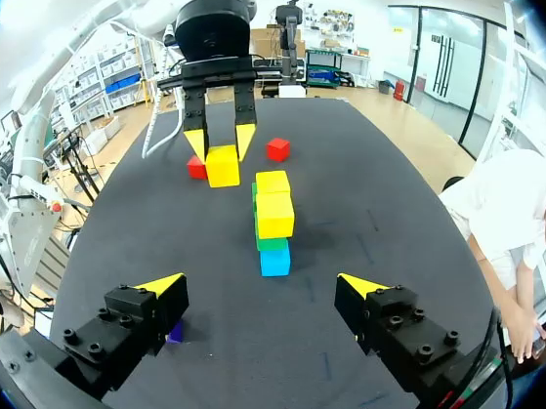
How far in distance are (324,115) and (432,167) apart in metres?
1.93

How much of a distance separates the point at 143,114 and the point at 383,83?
15.244 ft

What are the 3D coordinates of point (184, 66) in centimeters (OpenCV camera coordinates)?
(-9.1, -14.3, 16.5)

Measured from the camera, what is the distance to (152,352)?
0.06 meters

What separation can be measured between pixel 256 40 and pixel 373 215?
3.67 meters

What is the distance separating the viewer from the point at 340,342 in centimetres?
16.4

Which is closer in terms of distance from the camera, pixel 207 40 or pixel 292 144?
pixel 207 40

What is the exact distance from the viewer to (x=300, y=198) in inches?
11.98

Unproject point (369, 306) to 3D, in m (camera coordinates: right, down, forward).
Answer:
(0.037, 0.039, 0.066)

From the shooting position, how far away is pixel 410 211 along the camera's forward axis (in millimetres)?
281

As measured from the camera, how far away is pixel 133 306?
2.24 inches

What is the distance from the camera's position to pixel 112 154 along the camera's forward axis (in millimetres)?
1937

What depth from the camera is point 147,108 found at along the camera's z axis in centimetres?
298.6

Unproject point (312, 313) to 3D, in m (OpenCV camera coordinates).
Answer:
(0.040, 0.112, 0.188)

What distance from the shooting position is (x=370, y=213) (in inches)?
11.06

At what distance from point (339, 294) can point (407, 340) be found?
56 mm

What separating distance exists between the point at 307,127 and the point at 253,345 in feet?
1.48

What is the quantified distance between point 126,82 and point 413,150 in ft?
16.36

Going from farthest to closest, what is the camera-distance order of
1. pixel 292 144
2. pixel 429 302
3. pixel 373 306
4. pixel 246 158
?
pixel 292 144, pixel 246 158, pixel 429 302, pixel 373 306

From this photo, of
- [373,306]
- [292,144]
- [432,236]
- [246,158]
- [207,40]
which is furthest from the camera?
[292,144]

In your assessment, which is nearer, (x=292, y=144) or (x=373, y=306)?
(x=373, y=306)

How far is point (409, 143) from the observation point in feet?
6.48

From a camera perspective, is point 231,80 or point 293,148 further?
point 293,148
